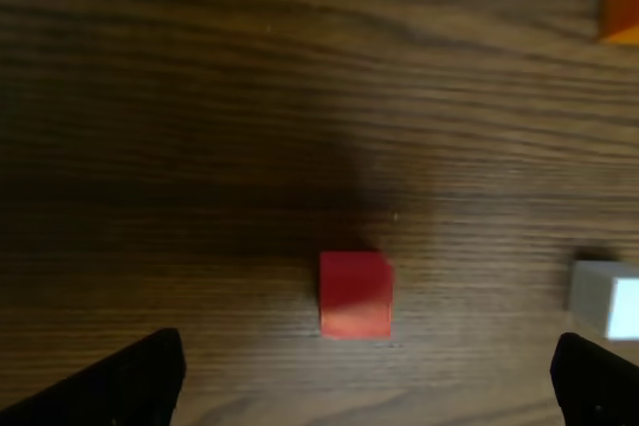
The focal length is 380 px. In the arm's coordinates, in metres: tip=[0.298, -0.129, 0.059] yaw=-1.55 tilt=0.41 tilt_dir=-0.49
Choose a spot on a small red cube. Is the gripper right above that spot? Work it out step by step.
Small red cube: at (356, 294)
Spot straight below the gripper: (347, 300)
Offset right in the image ≈ 0.003 m
Offset up in the image ≈ 0.002 m
Image right, in the arm's axes = (cos(yaw), sin(yaw)) = (cos(-1.55), sin(-1.55)) = (0.021, -1.000)
Image up, in the arm's axes = (-sin(yaw), cos(yaw)) = (1.000, 0.021)
Move = offset right × image right + offset up × image up = 0.003 × (0.021, -1.000) + 0.002 × (1.000, 0.021) = (0.002, -0.003) m
Goal = tip + move = (0.298, -0.129) + (0.002, -0.003) = (0.300, -0.132) m
Length of the move = √(0.002² + (-0.003)²) = 0.004 m
Lined up (within 0.02 m)? 0.004 < 0.02, so yes
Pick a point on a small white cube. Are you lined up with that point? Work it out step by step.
Small white cube: at (620, 301)
Spot straight below the gripper: (347, 300)
Offset right in the image ≈ 0.112 m
Offset up in the image ≈ -0.006 m
Image right, in the arm's axes = (cos(yaw), sin(yaw)) = (cos(-1.55), sin(-1.55)) = (0.021, -1.000)
Image up, in the arm's axes = (-sin(yaw), cos(yaw)) = (1.000, 0.021)
Move = offset right × image right + offset up × image up = 0.112 × (0.021, -1.000) + (-0.006) × (1.000, 0.021) = (-0.004, -0.112) m
Goal = tip + move = (0.298, -0.129) + (-0.004, -0.112) = (0.294, -0.241) m
Length of the move = √((-0.004)² + (-0.112)²) = 0.112 m
Lined up (within 0.02 m)? 0.112 ≥ 0.02, so no
